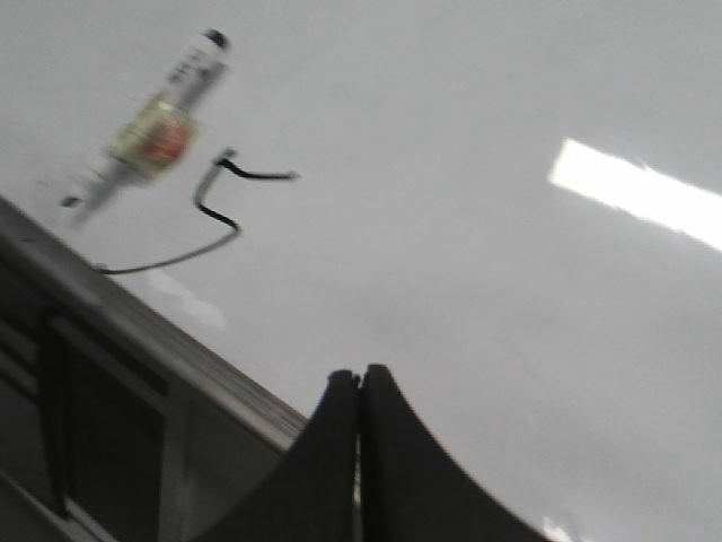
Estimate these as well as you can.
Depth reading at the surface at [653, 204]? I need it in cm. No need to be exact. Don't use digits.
Twenty-six centimetres.
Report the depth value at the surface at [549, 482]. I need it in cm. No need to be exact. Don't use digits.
Twenty-four centimetres.
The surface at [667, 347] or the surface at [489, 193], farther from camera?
The surface at [489, 193].
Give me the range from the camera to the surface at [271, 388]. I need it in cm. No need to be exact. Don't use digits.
Twenty-eight centimetres.
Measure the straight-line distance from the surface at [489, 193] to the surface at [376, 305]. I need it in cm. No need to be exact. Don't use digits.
Eight centimetres.
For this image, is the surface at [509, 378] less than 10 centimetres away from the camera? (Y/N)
N.
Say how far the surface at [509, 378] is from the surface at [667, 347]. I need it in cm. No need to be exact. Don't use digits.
Seven centimetres.
